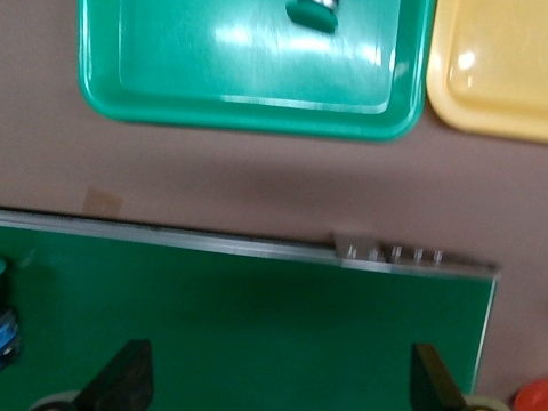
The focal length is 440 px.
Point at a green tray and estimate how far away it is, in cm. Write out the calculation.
Position in the image: (191, 42)
Opposite edges: (79, 28), (430, 28)
Span in pixels = 430 - 79 = 351 px
Real span: about 25.1 cm
Distance from the camera = focal length * real span / span in pixels = 440 * 25.1 / 351 = 31.5 cm
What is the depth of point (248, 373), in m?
0.311
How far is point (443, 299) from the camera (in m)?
0.301
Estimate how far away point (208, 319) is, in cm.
30.3
